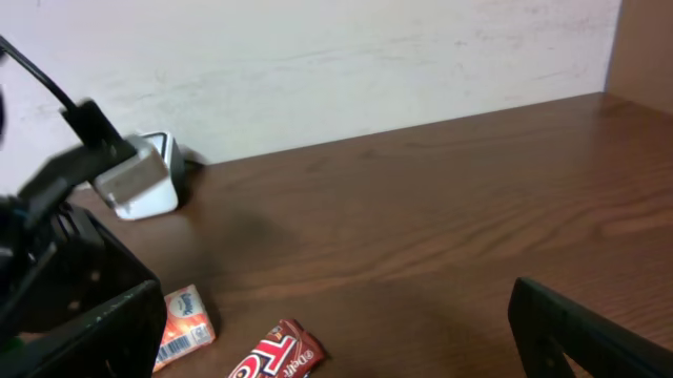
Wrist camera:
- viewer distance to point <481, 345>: 25 centimetres
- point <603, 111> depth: 55 centimetres
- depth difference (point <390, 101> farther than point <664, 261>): 32 centimetres
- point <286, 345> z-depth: 25 centimetres
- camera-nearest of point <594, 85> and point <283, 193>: Point <283, 193>
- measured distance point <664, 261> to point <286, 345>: 32 centimetres
